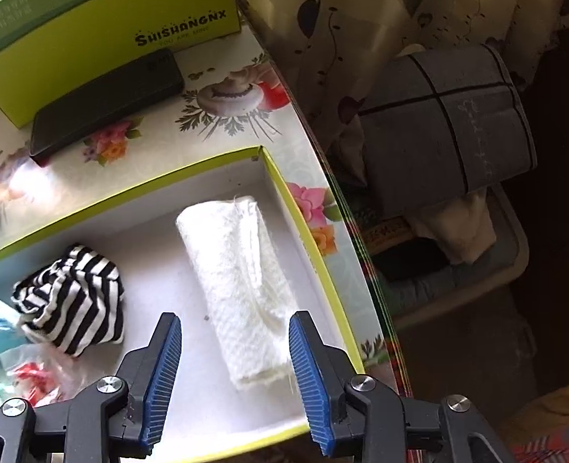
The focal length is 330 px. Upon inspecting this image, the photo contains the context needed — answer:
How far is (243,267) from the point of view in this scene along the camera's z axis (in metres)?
0.165

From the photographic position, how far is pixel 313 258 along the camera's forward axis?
168mm

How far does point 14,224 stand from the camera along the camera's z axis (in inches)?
8.33

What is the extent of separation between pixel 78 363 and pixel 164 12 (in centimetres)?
30.3

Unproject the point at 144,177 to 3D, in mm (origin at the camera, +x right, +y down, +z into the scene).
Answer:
(-102, -40, 224)

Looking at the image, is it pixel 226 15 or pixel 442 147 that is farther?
pixel 442 147

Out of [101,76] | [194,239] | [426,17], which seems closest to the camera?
[194,239]

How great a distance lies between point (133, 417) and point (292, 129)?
211 mm

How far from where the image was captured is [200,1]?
0.253 meters

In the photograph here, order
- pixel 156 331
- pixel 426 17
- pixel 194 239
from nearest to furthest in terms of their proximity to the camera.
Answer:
1. pixel 156 331
2. pixel 194 239
3. pixel 426 17

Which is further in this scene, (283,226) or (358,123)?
(358,123)

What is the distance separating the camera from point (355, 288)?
0.183 metres

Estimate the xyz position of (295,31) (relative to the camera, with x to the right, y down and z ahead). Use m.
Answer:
(0.018, -0.205, 0.295)

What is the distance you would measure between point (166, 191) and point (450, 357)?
24.09 inches

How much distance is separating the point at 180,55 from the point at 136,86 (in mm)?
64

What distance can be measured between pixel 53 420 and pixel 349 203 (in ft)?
1.532

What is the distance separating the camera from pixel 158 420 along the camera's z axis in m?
0.073

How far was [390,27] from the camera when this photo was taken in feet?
0.887

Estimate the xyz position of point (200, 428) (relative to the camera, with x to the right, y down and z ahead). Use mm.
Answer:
(-42, 109, 153)

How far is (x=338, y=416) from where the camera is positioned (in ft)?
0.238

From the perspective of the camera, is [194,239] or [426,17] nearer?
[194,239]

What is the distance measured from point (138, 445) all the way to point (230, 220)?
13.3 centimetres

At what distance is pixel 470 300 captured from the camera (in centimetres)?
52.0
